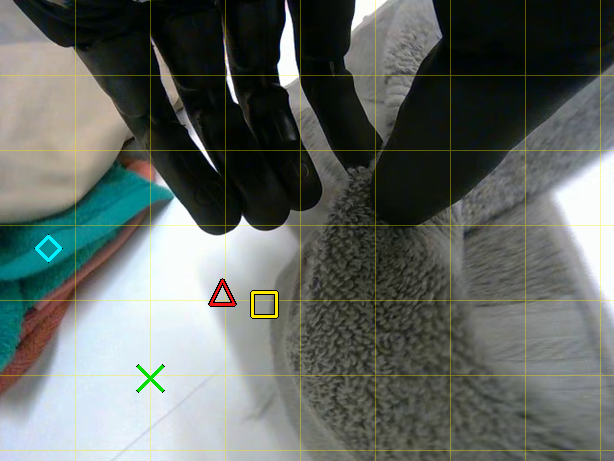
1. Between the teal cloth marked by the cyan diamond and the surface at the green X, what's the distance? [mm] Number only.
96
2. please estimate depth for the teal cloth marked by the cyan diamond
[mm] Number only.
216
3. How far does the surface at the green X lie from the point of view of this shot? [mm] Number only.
208
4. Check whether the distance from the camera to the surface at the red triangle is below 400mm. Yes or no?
Yes.
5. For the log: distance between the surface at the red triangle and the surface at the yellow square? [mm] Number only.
28
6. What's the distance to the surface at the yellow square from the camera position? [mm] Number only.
213
